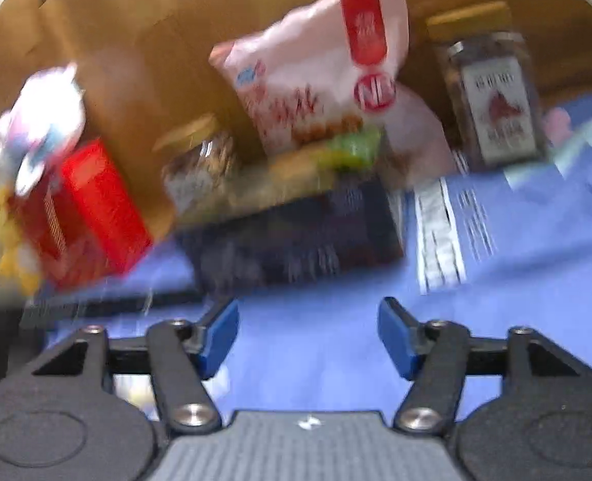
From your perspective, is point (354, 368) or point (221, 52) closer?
point (354, 368)

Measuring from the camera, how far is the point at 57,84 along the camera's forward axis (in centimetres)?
45.5

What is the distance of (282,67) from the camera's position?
38.1cm

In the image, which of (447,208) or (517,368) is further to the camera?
(447,208)

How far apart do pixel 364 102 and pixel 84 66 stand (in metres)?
0.445

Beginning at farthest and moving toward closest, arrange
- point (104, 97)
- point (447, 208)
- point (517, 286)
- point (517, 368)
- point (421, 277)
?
point (104, 97), point (447, 208), point (421, 277), point (517, 286), point (517, 368)

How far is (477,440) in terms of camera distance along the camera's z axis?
0.157 feet

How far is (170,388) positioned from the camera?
66 millimetres

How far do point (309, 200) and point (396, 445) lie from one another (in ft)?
0.804

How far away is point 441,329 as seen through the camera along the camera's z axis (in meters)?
0.092

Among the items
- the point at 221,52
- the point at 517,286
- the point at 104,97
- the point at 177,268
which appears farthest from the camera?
the point at 104,97

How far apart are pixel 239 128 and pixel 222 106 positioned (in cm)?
3.8

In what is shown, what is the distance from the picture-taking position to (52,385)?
5.8 centimetres

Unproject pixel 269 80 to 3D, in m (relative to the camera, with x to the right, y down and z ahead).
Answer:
(-0.029, -0.173, 0.391)

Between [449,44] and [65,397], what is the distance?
15.03 inches

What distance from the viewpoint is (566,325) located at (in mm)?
174

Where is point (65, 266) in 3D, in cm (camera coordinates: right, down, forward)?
(-38.0, 4.9, 55.0)

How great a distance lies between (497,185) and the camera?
31.5 centimetres

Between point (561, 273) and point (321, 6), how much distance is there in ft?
1.106

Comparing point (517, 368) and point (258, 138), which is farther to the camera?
point (258, 138)

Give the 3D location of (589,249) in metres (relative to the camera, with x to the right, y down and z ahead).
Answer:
(0.194, 0.010, 0.200)

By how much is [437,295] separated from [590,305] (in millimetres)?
103

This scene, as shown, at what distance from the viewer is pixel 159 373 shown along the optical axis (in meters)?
0.072
